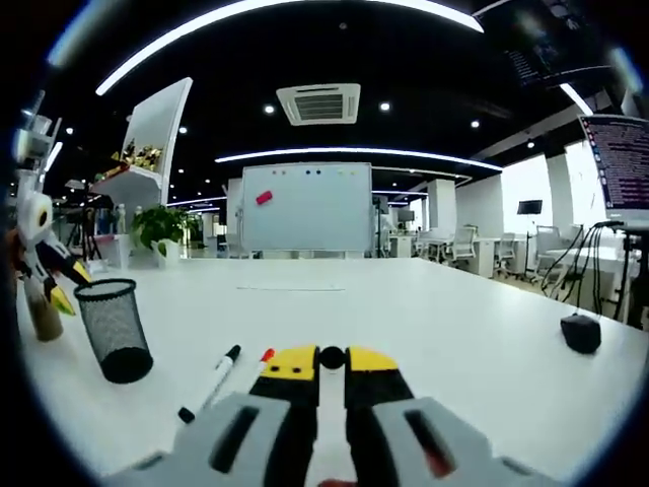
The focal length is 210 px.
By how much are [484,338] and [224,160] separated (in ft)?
17.108

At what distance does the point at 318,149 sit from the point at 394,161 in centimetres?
217.0

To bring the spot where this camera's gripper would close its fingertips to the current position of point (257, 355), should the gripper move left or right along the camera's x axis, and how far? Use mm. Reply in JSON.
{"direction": "left", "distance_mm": 106}

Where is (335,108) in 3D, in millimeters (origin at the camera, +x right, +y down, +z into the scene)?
(5, -1730, 2337)

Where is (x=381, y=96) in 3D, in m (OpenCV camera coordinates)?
(0.688, -2.143, 2.534)

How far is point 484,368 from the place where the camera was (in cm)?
16.0

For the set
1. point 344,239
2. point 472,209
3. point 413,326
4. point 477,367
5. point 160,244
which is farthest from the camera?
point 472,209

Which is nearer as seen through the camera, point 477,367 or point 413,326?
point 477,367

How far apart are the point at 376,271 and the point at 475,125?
388.2 cm

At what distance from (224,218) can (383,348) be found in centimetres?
575.3

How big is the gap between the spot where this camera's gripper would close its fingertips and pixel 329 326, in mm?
205

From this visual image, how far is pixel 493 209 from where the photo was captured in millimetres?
4583

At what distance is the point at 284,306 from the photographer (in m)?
0.405

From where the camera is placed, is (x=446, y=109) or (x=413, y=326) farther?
(x=446, y=109)

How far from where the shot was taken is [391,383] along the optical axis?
6.7 centimetres

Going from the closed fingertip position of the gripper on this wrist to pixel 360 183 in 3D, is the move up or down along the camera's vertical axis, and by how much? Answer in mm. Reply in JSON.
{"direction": "up", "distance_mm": 454}

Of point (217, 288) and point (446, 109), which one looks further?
point (446, 109)

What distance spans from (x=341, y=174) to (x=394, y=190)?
205.40 inches

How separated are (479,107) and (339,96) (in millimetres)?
2331

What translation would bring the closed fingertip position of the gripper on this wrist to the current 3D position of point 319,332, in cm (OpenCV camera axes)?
(-3.3, 7.6, 16.8)

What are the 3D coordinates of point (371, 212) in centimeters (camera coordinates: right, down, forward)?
(24.2, -20.2, 137.9)

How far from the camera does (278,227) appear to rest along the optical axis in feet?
4.570

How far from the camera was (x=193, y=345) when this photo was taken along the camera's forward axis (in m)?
0.218

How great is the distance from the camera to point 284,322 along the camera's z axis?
1.088ft

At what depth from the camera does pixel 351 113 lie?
2.466 meters

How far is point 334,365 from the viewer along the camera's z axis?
0.103 metres

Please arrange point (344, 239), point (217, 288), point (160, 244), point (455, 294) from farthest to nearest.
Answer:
point (344, 239) > point (160, 244) > point (217, 288) > point (455, 294)
